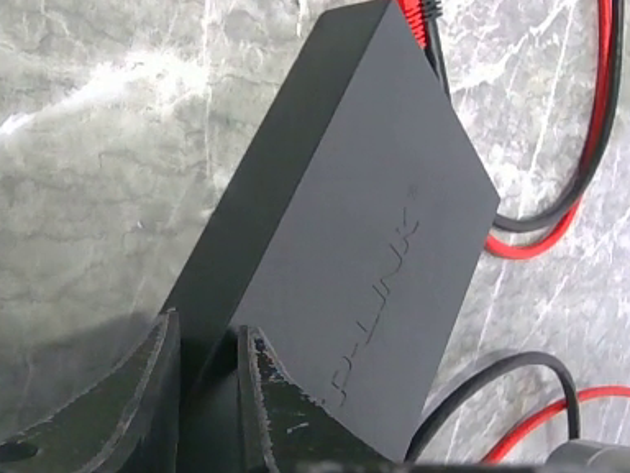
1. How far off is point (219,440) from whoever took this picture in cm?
14.5 cm.
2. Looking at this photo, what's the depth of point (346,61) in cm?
18.0 cm.
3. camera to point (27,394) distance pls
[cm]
13.4 cm.
